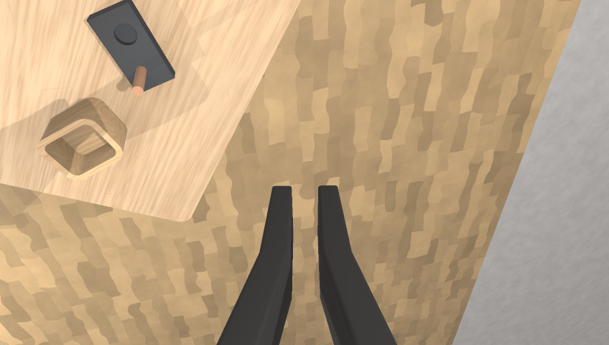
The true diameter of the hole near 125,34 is 0.9 inches.
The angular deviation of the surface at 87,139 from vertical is 90 degrees.
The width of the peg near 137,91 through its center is 0.4 inches.
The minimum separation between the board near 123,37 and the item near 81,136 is 1.8 inches.
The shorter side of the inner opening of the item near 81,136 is 1.9 inches.
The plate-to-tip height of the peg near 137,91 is 2.0 inches.
